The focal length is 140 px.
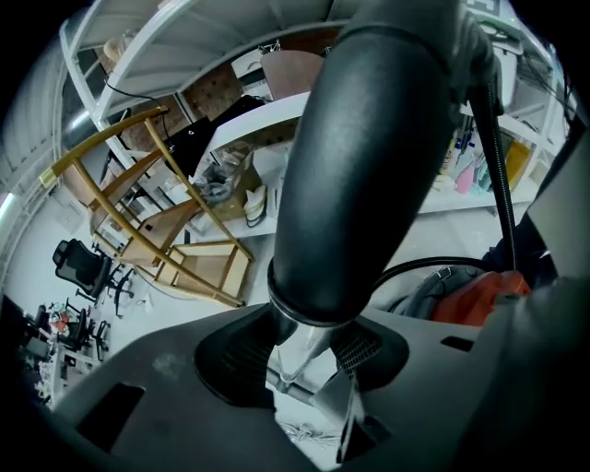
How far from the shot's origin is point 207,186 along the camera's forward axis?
0.586 meters

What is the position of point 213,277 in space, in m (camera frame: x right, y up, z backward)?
(-0.499, -0.248, -0.727)

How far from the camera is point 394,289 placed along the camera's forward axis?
19.44 inches

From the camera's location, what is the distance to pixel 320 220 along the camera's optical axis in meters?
0.044

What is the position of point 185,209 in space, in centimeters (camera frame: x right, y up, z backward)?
(-40.6, 9.1, -41.8)

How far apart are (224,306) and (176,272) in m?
0.542

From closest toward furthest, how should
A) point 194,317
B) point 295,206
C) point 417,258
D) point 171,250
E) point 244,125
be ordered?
point 295,206 < point 244,125 < point 417,258 < point 194,317 < point 171,250

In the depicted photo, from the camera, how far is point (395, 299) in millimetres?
471

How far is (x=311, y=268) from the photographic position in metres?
0.050

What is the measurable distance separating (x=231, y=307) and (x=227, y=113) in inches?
31.45

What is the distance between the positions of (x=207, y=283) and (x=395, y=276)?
0.744m

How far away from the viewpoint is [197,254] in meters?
0.859

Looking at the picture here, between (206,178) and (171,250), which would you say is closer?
(206,178)

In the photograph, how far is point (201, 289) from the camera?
0.688 meters

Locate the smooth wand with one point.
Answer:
(369,158)

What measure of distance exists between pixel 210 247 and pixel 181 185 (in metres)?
0.968

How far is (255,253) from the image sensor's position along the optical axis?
0.788m

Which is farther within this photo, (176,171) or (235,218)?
(235,218)
